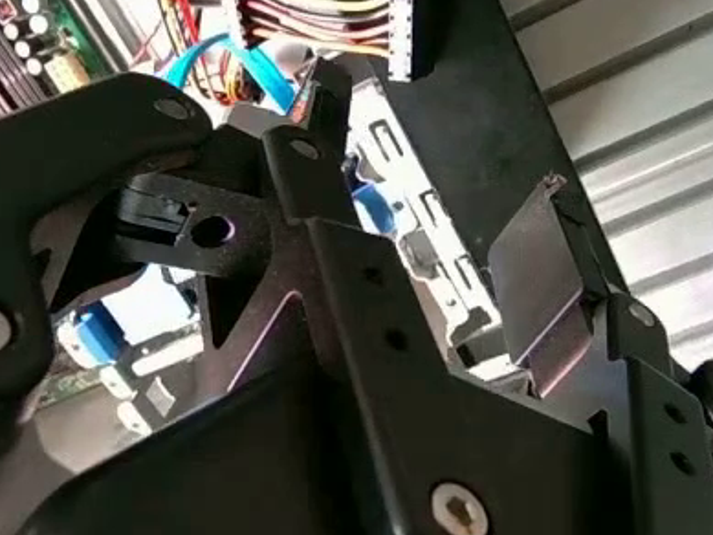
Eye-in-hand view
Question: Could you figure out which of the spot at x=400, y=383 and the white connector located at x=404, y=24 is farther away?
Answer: white connector located at x=404, y=24

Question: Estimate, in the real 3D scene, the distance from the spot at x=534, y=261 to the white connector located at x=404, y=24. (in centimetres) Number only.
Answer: 6.1

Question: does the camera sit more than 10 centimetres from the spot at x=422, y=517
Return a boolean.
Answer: false

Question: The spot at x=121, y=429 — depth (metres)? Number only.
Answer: 0.385

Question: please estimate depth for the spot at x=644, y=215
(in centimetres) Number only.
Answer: 36.9

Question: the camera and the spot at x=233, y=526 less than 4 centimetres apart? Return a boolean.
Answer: false

